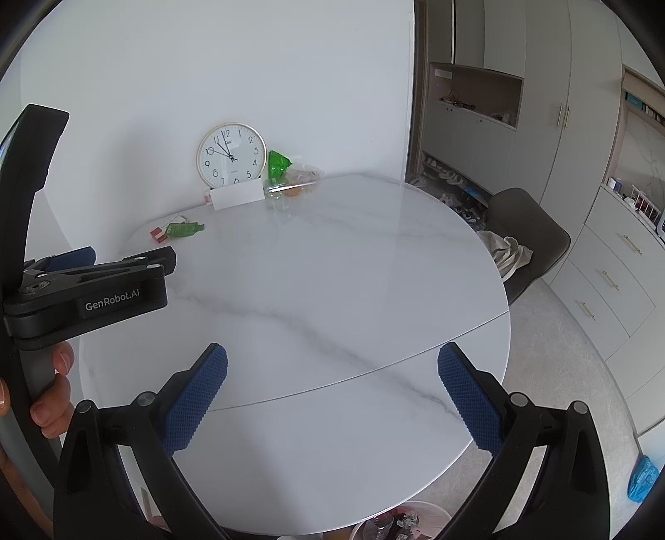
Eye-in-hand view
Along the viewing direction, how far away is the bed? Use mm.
Can't see any bed.
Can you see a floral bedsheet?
No.
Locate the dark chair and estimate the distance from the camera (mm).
(528,237), 715 millimeters
